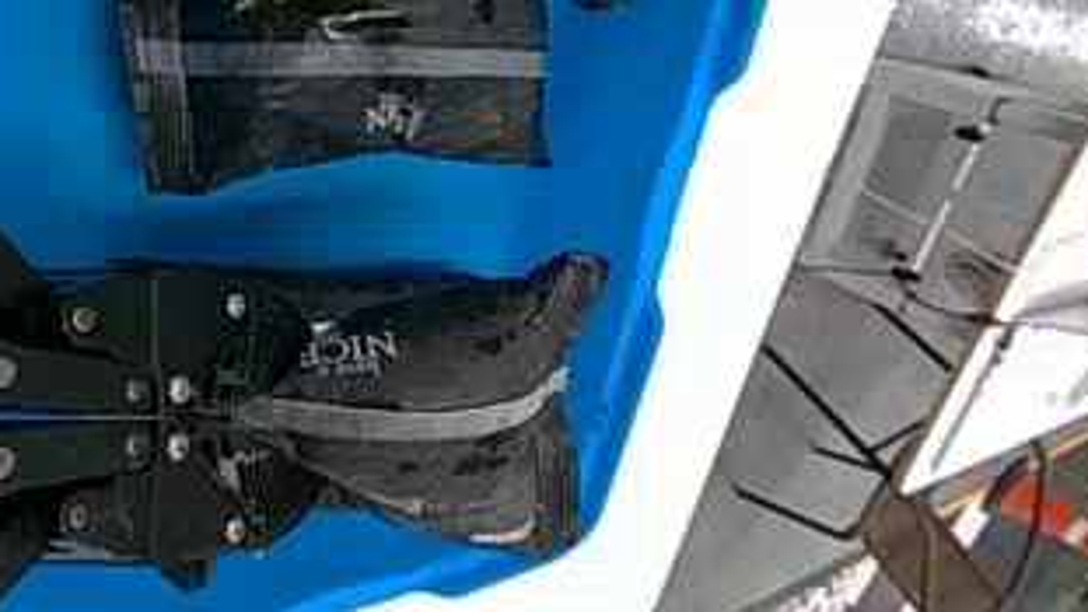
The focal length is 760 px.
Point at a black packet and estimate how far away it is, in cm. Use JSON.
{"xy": [281, 82], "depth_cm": 20.1}
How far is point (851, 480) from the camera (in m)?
2.949
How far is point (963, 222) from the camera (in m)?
2.314
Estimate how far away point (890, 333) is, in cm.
242.9
